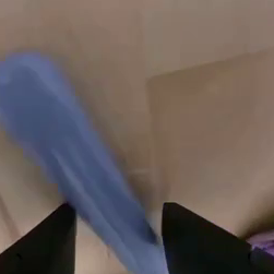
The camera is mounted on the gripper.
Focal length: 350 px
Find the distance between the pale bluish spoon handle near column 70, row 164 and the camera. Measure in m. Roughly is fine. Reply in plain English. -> It's roughly 0.09 metres from the lens.
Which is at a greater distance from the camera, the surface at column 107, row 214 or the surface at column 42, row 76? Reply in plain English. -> That's the surface at column 107, row 214.
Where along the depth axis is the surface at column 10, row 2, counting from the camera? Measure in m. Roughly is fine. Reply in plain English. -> Its depth is about 0.07 metres.
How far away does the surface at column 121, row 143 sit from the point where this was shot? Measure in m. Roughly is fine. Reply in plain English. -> The camera is 0.09 metres from the surface at column 121, row 143.
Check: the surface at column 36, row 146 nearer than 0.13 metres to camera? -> yes
